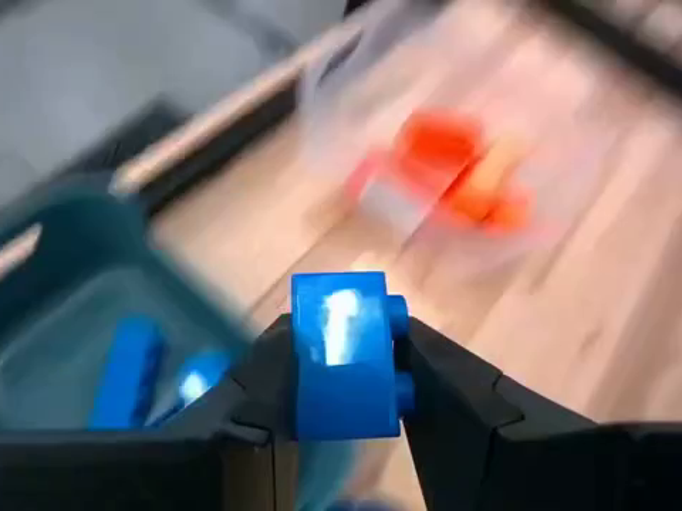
which is nearer, the blue block near (x=344, y=356) or the spot at (x=472, y=300)
Answer:
blue block near (x=344, y=356)
which is nearer, the spot at (x=284, y=31) or the spot at (x=479, y=40)
Answer:
spot at (x=479, y=40)
which is nearer, the spot at (x=628, y=141) or the spot at (x=350, y=110)
Answer:
spot at (x=350, y=110)
